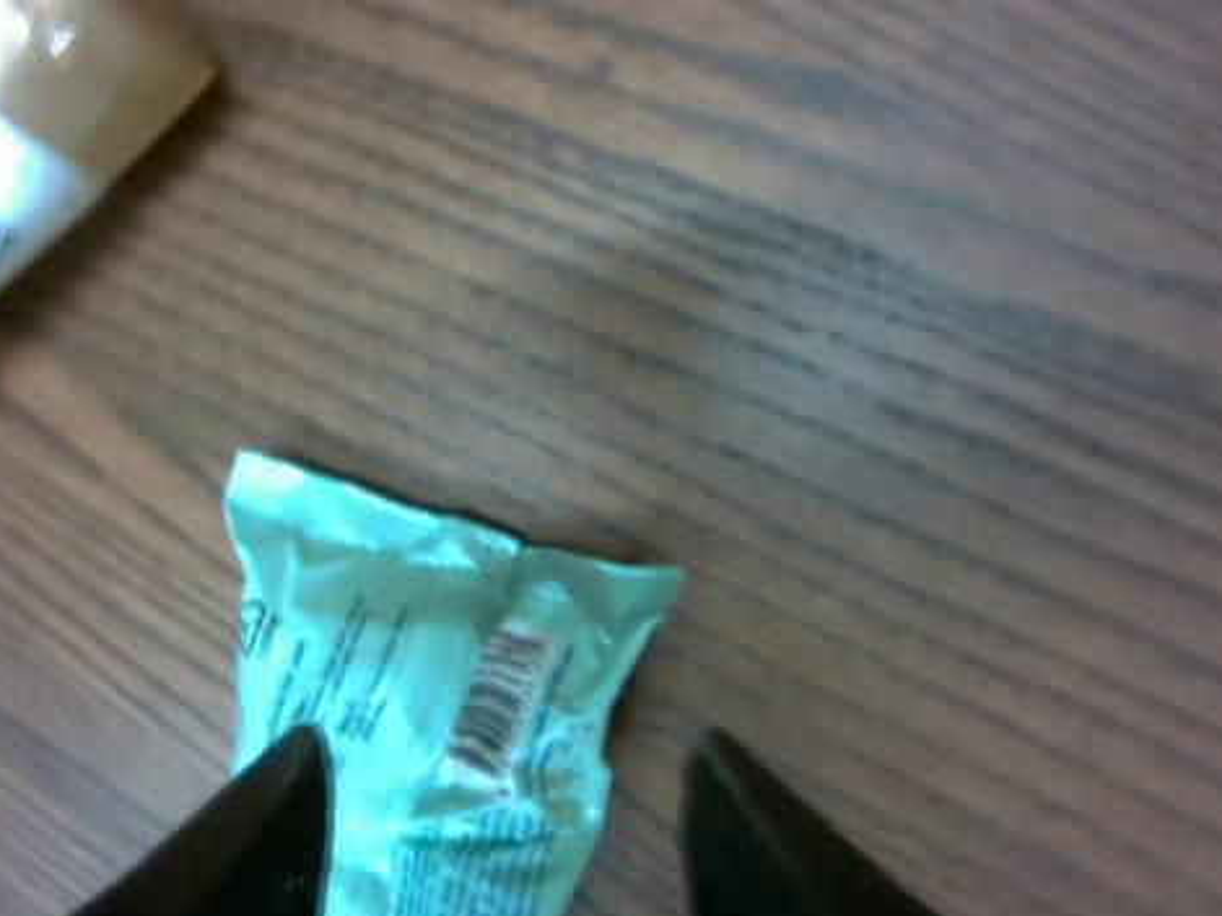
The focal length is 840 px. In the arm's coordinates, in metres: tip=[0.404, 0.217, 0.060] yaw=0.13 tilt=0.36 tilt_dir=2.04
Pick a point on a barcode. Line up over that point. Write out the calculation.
Barcode: at (515, 665)
Going straight down, the gripper lands at: (538, 644)
Offset right in the picture ≈ -0.004 m
Offset up in the picture ≈ -0.002 m
Picture right, in the arm's axes = (cos(yaw), sin(yaw)) = (cos(0.13), sin(0.13)) = (0.992, 0.130)
Picture up, in the arm's axes = (-sin(yaw), cos(yaw)) = (-0.130, 0.992)
Move = offset right × picture right + offset up × picture up = -0.004 × (0.992, 0.130) + (-0.002) × (-0.130, 0.992) = (-0.004, -0.003) m
New position = tip + move = (0.404, 0.217) + (-0.004, -0.003) = (0.400, 0.214) m
Length of the move = √((-0.004)² + (-0.003)²) = 0.005 m
Lined up before moving (within 0.02 m)? 0.005 < 0.02, so yes
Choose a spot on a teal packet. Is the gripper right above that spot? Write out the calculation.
Teal packet: at (444, 639)
Going straight down, the gripper lands at: (538, 644)
Offset right in the picture ≈ -0.016 m
Offset up in the picture ≈ 0.001 m
Picture right, in the arm's axes = (cos(yaw), sin(yaw)) = (cos(0.13), sin(0.13)) = (0.992, 0.130)
Picture up, in the arm's axes = (-sin(yaw), cos(yaw)) = (-0.130, 0.992)
Move = offset right × picture right + offset up × picture up = -0.016 × (0.992, 0.130) + 0.001 × (-0.130, 0.992) = (-0.016, -0.001) m
New position = tip + move = (0.404, 0.217) + (-0.016, -0.001) = (0.388, 0.216) m
Length of the move = √((-0.016)² + (-0.001)²) = 0.016 m
Lined up (within 0.02 m)? 0.016 < 0.02, so yes
